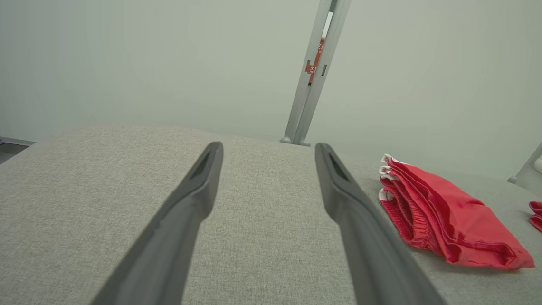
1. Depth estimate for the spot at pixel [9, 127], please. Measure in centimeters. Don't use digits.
Seventy centimetres
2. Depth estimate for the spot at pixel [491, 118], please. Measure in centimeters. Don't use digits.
Eighty-two centimetres
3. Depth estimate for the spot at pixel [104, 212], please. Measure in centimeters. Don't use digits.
Twenty-four centimetres
